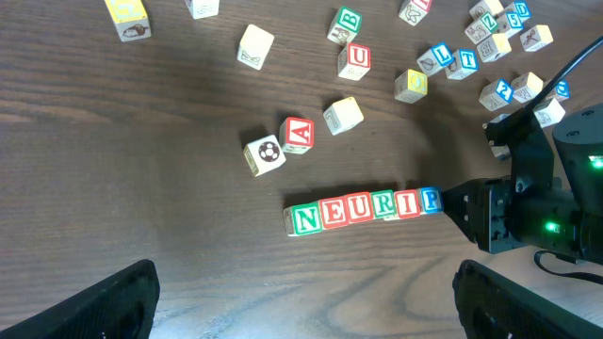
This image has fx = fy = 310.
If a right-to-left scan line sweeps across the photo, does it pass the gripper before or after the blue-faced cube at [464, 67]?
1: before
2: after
2
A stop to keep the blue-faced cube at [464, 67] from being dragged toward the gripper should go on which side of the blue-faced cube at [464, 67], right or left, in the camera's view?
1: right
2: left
2
